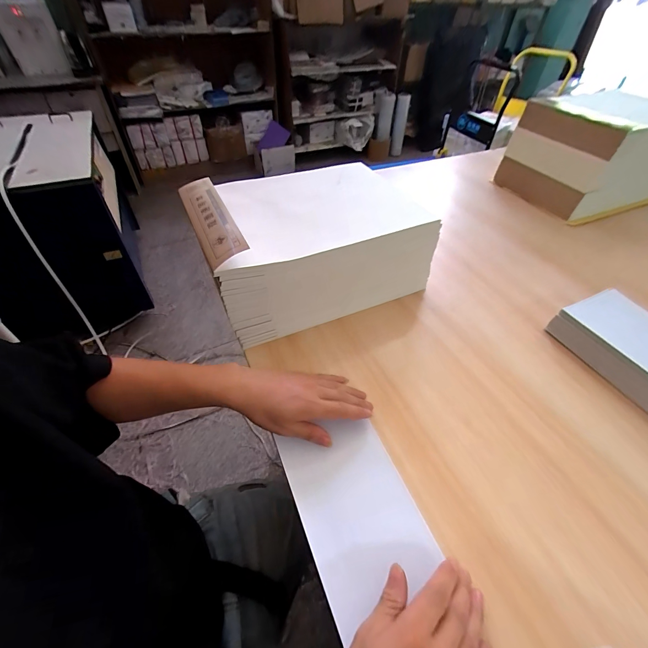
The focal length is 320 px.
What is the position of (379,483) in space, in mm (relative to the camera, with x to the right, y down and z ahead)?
(67, 190, 379)

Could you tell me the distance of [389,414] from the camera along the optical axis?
450 mm

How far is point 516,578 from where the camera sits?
325 mm

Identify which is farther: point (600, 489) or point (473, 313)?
point (473, 313)

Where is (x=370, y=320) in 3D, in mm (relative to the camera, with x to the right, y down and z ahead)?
(83, -6, 571)

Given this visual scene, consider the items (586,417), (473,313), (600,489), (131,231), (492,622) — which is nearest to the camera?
(492,622)

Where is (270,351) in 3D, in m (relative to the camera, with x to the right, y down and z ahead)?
(-0.089, 0.046, 0.527)

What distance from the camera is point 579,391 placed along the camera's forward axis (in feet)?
1.614

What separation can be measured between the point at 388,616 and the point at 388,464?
5.58 inches

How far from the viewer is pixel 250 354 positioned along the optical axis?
52.1 centimetres

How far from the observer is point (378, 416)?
1.468 feet

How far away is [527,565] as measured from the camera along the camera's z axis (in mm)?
333

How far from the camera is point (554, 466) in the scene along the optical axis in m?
0.416

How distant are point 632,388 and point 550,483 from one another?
225 mm

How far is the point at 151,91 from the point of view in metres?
2.206

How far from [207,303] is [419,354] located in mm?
1472

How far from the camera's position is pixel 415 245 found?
53.0cm

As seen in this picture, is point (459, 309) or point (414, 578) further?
point (459, 309)

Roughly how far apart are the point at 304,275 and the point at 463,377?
0.293 metres

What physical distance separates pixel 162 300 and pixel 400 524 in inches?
69.76

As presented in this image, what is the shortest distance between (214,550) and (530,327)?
61.2 cm

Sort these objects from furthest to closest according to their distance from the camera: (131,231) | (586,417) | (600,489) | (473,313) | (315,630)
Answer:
(131,231), (315,630), (473,313), (586,417), (600,489)

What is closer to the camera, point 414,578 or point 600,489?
point 414,578
